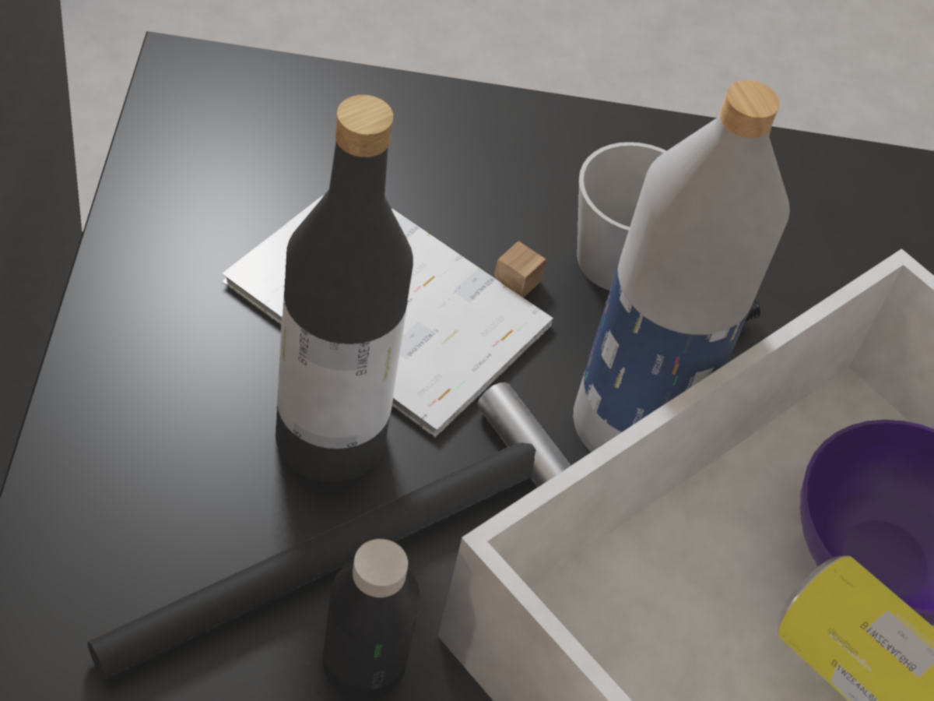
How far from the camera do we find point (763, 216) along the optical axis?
897mm

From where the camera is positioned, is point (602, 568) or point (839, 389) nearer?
point (602, 568)

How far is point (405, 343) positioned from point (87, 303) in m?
0.229

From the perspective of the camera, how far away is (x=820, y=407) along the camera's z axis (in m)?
1.133

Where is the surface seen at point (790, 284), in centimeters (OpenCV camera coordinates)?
(25.2, -5.1, 120.8)

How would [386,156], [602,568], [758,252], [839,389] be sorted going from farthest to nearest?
1. [839,389]
2. [602,568]
3. [758,252]
4. [386,156]

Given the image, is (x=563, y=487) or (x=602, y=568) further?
(x=602, y=568)

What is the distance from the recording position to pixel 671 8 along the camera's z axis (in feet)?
9.432

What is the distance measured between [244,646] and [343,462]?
0.139m

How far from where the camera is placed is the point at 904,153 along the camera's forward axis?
51.96 inches

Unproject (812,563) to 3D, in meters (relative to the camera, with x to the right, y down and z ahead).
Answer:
(0.233, 0.144, 1.049)

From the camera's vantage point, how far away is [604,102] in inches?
51.57

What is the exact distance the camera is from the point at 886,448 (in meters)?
1.068

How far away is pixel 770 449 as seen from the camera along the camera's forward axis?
3.619ft

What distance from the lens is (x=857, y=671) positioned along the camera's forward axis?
90.1 cm

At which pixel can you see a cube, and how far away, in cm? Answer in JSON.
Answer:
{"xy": [520, 269], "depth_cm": 114.6}

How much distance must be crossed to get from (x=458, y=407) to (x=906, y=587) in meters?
0.325

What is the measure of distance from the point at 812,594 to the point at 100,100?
1.886 m
